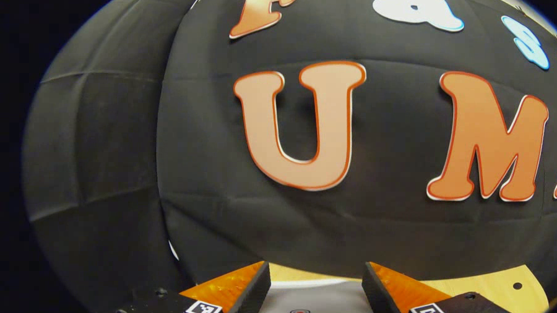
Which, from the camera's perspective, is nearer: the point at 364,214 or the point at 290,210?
the point at 364,214

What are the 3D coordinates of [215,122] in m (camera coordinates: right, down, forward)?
(-0.188, -0.112, 0.555)

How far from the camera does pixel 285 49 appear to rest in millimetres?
452

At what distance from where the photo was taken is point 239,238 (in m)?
0.596

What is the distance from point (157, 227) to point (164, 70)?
63.4 cm

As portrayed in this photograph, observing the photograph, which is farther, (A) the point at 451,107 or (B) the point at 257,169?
(B) the point at 257,169

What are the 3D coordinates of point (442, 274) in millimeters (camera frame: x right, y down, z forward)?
(499, 425, 352)

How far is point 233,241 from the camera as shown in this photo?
0.610m

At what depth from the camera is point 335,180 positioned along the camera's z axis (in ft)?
1.428

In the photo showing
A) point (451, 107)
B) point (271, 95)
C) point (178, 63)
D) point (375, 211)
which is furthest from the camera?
point (178, 63)

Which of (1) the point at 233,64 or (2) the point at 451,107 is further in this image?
(1) the point at 233,64

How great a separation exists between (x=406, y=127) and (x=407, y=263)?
434 mm

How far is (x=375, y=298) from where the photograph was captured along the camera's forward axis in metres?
0.086

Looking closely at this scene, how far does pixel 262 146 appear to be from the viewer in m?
0.503

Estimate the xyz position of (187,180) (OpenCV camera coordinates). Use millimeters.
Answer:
(-303, 82, 600)

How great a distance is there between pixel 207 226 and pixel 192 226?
0.203ft

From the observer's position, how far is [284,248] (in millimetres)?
545

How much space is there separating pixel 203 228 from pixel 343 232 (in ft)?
1.559

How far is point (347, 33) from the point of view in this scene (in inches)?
15.02

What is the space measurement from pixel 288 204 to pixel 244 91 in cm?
36.0

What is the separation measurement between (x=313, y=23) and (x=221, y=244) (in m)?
0.839

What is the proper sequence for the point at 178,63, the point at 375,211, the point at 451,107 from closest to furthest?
the point at 451,107, the point at 375,211, the point at 178,63

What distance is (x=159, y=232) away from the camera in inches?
23.08
